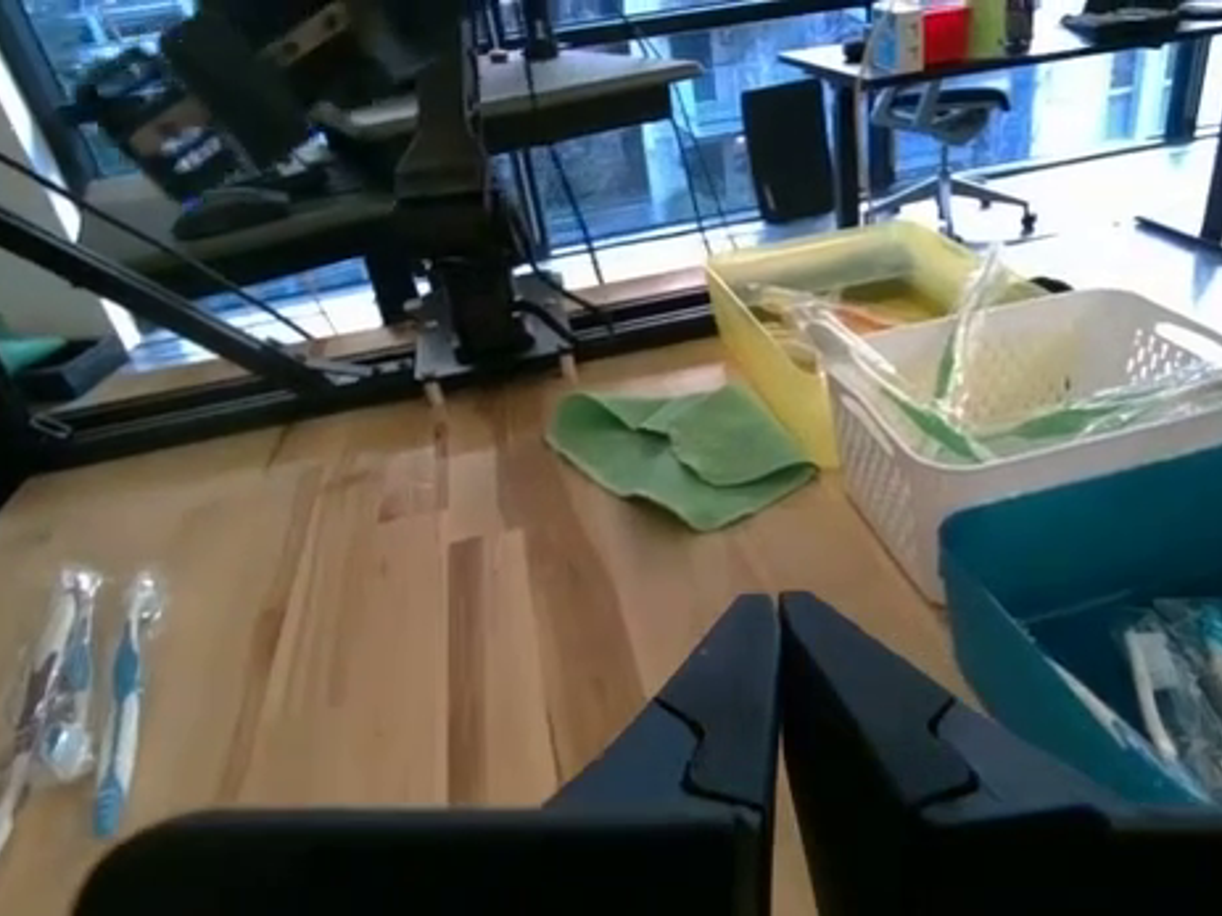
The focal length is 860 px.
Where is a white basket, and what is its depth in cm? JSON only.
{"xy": [1086, 341], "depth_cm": 50.6}
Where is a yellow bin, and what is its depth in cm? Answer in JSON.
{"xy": [885, 252], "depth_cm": 73.6}
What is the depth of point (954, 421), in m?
0.44
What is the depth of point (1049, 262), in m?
3.08
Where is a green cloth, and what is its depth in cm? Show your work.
Location: (698, 452)
Edges: (575, 465), (802, 453)
Apparent span = √((802 − 575)² + (465 − 453)²) = 227 px
Physical span ≈ 14.8 cm
Distance = focal length × physical span ÷ apparent span = 860 × 14.8 ÷ 227 = 56.1 cm
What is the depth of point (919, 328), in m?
0.48
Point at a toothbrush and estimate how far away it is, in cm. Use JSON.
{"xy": [117, 761], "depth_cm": 37.4}
